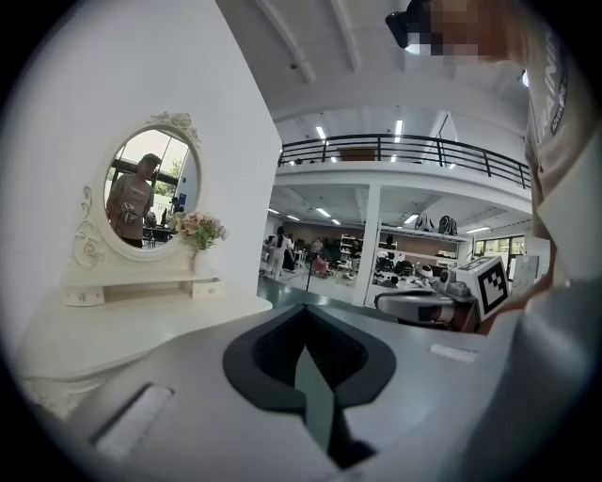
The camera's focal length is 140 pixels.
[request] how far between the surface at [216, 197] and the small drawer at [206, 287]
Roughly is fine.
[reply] It comes to 0.53 m.
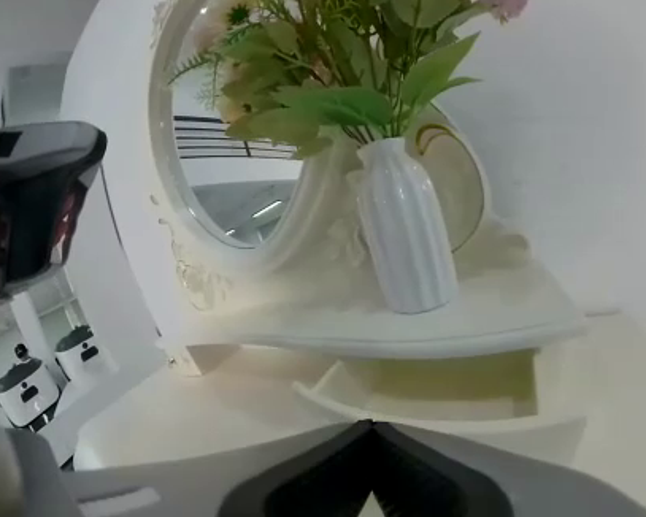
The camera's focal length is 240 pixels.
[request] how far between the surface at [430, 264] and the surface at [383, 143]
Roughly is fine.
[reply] It comes to 0.09 m.
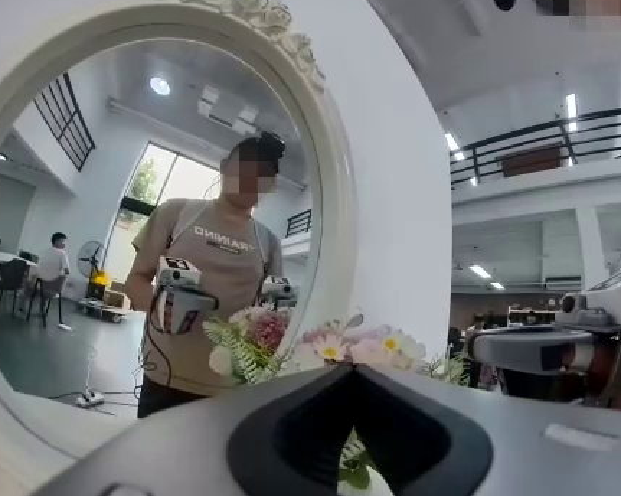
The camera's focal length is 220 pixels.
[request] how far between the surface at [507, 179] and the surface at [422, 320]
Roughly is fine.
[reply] It comes to 2.61 m.
